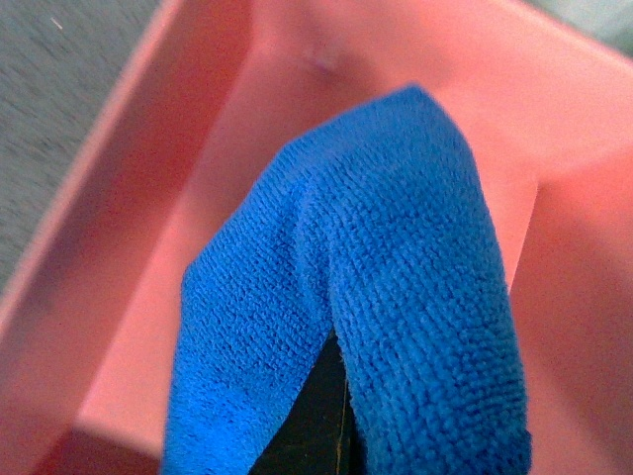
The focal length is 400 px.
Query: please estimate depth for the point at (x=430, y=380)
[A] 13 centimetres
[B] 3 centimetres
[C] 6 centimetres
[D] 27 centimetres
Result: C
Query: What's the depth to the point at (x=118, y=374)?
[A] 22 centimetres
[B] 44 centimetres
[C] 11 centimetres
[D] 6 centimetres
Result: A
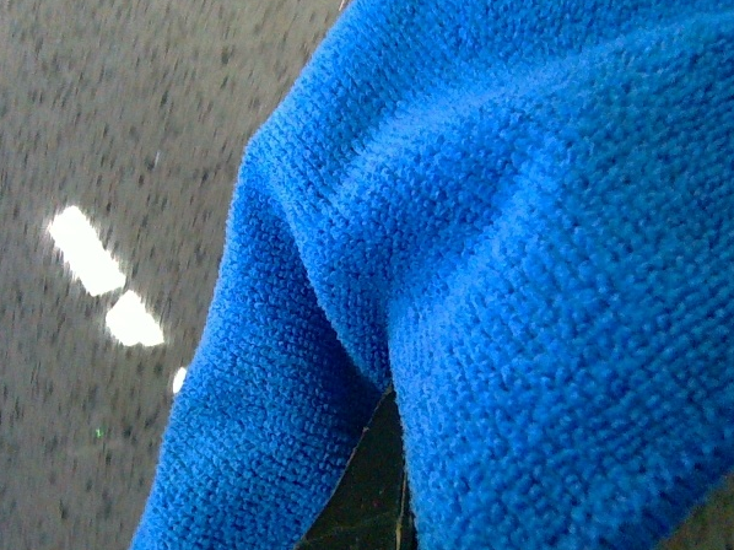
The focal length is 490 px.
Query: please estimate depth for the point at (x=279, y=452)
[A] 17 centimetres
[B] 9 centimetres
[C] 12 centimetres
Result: B
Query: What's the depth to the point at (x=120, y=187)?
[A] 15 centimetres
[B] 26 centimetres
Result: A
